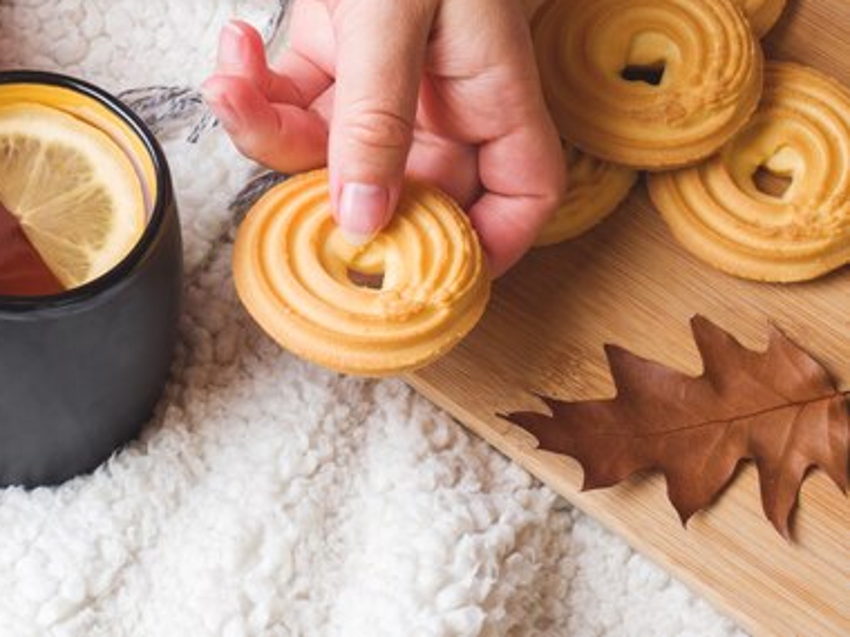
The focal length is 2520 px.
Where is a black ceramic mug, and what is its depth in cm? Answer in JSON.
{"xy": [21, 345], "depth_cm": 63.7}
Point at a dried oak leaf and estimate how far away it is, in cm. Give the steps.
Location: (707, 421)
Edge pixels: (502, 416), (846, 421)
Span in the image = √((846 − 502)² + (421 − 416)²) = 344 px
True span ≈ 9.6 cm
Depth = focal length × true span ÷ span in the image = 2520 × 9.6 ÷ 344 = 70.3 cm
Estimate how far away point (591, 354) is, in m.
0.722
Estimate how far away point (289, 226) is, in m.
0.679
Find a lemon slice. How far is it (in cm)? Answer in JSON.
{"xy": [57, 184], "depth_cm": 65.8}
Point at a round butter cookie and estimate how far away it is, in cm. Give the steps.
Location: (361, 280)
Edge pixels: (233, 260), (488, 298)
Span in the image = √((488 − 233)² + (298 − 260)²) = 258 px
True span ≈ 6.8 cm
Depth = focal length × true span ÷ span in the image = 2520 × 6.8 ÷ 258 = 66.4 cm
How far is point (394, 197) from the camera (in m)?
0.667
